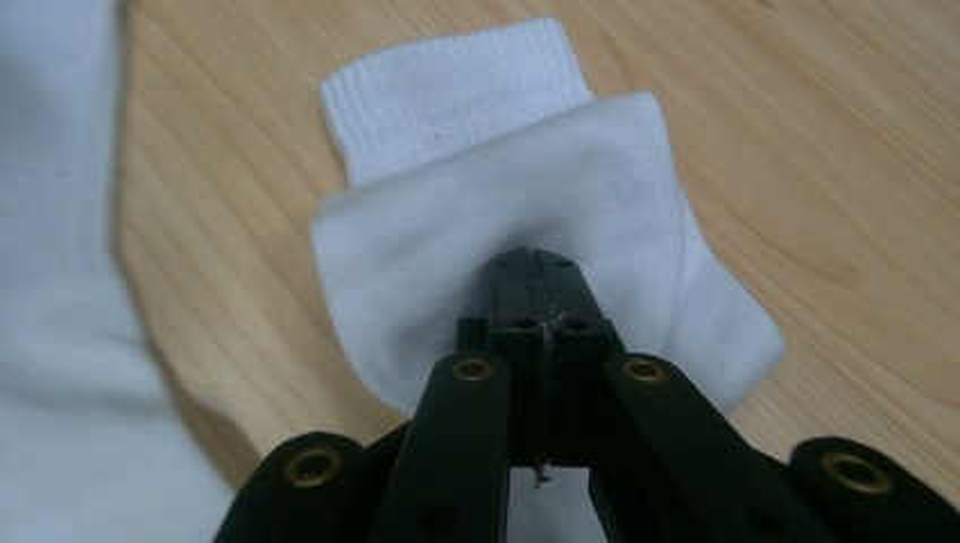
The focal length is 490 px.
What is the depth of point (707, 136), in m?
0.144
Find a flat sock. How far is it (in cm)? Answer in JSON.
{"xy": [57, 281], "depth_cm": 10.5}
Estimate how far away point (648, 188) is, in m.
0.122
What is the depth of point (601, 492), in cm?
7.5
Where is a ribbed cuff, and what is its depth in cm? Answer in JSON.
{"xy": [453, 96], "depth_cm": 11.6}
